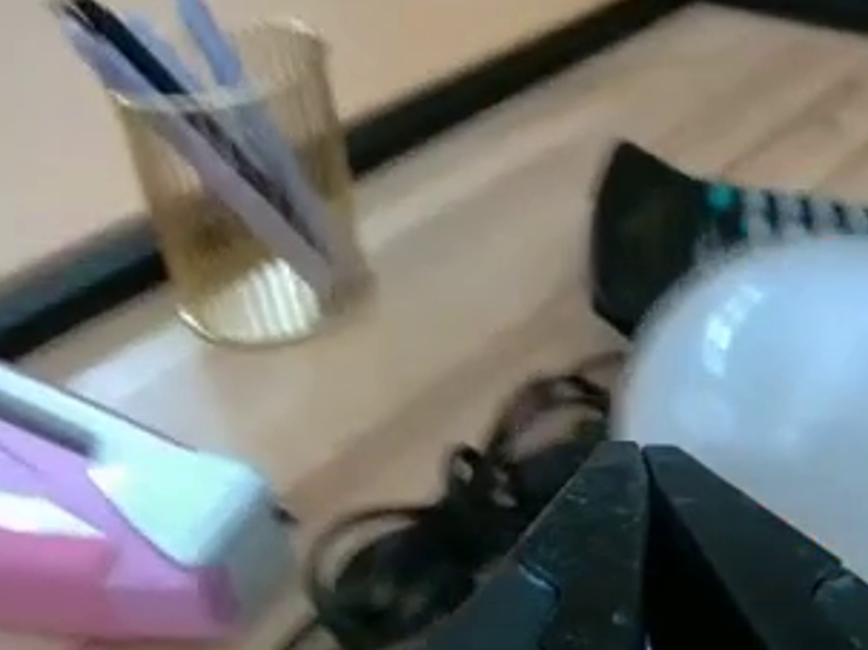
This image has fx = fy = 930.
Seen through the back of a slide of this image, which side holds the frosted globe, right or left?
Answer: left
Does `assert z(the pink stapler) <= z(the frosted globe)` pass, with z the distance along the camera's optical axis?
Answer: no
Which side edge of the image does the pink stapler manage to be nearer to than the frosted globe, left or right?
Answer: left
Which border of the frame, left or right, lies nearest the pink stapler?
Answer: left
